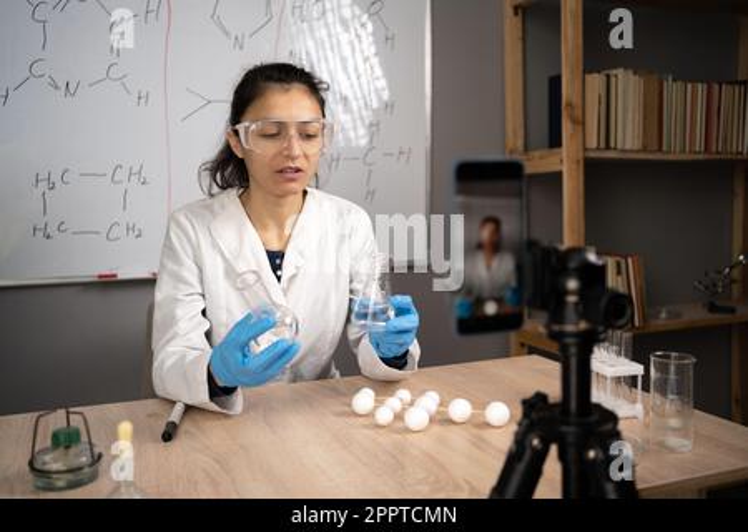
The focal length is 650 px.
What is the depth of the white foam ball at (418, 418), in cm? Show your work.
Endpoints: (403, 418), (430, 418)
Physical span ~ 4.3 cm
Span in pixels = 430 - 403 = 27 px
Distance from the camera = focal length * physical span / span in pixels = 650 * 4.3 / 27 = 103.5 cm
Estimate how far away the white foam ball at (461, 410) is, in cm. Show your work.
Endpoints: (447, 410), (472, 410)
Physical span ~ 4.2 cm
Span in pixels = 472 - 447 = 25 px
Distance from the camera = focal length * physical span / span in pixels = 650 * 4.2 / 25 = 109.2 cm
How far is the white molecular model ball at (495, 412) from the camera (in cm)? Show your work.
Endpoints: (483, 414), (510, 414)
Physical span ~ 4.5 cm
Span in pixels = 510 - 483 = 27 px
Distance from the camera = focal length * physical span / span in pixels = 650 * 4.5 / 27 = 108.3 cm
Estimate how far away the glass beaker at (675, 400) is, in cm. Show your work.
Endpoints: (673, 351), (669, 448)
Physical span ~ 15.1 cm
Span in pixels = sqrt((673 - 669)**2 + (448 - 351)**2) = 97 px
Distance from the camera = focal length * physical span / span in pixels = 650 * 15.1 / 97 = 101.2 cm
